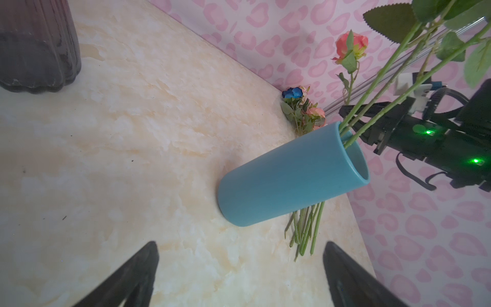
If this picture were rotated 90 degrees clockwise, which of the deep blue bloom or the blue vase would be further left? the blue vase
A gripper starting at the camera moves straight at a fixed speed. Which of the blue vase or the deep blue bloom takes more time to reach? the deep blue bloom
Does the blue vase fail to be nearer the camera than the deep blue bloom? no
